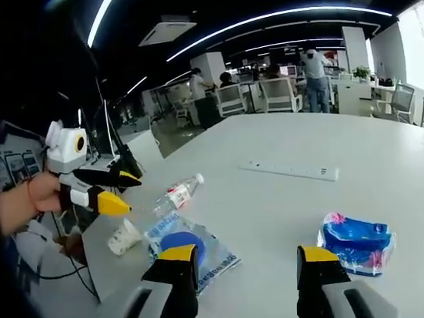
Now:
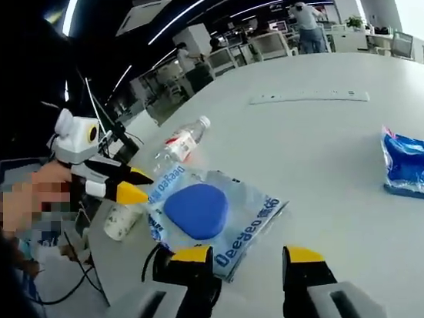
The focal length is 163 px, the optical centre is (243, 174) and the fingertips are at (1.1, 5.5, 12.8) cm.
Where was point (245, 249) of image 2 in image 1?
[209, 282]
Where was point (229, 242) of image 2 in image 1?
[201, 275]
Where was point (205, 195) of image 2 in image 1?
[191, 242]
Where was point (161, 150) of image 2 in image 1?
[162, 196]
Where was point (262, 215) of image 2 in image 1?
[223, 264]
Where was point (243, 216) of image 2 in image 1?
[212, 262]
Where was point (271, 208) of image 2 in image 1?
[230, 260]
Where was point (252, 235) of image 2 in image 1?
[214, 274]
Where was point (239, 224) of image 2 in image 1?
[209, 266]
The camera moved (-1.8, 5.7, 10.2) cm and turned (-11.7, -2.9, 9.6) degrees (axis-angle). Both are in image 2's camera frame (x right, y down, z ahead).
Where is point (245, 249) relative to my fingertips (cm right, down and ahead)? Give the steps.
In image 1: (209, 282)
Lens distortion: too large to triangulate
Depth by eye ≈ 12.1 cm
Right of the camera ≈ 0.2 cm
Down from the camera ≈ 6.1 cm
Offset = (right, down, depth) - fingertips = (0.2, 6.1, 12.1) - (1.1, 5.5, 12.8) = (-0.9, 0.6, -0.7) cm
Between the fingers? yes
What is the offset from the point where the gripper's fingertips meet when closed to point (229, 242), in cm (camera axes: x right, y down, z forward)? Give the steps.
In image 1: (201, 275)
Lens distortion: too large to triangulate
Depth by eye ≈ 13.8 cm
Right of the camera ≈ -1.3 cm
Down from the camera ≈ 6.3 cm
Offset = (right, down, depth) - fingertips = (-1.3, 6.3, 13.8) - (1.1, 5.5, 12.8) = (-2.4, 0.8, 1.0) cm
Between the fingers? maybe
